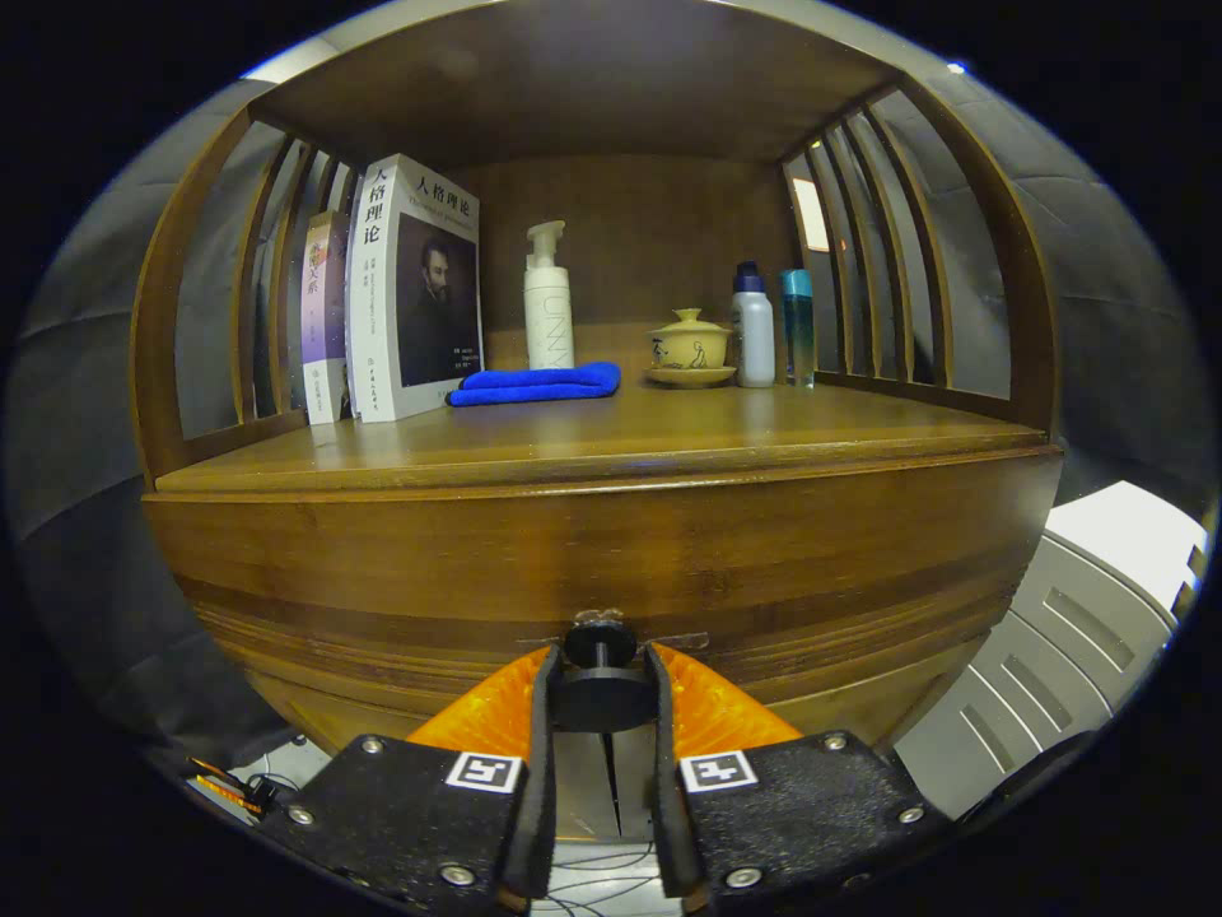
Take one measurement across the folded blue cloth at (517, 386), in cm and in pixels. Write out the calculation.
Real size: about 13.9 cm
Edge pixels: (452, 391), (620, 379)
Size in pixels = sqrt((620 - 452)^2 + (391 - 379)^2) = 168 px
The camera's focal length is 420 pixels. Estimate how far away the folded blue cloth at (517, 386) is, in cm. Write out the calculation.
Depth = focal length * real size / size in pixels = 420 * 13.9 / 168 = 34.8 cm
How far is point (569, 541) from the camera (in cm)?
14.0
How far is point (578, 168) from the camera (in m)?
0.377
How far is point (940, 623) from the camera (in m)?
0.157
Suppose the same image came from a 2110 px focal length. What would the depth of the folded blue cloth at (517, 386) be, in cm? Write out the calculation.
Depth = focal length * real size / size in pixels = 2110 * 13.9 / 168 = 174.6 cm
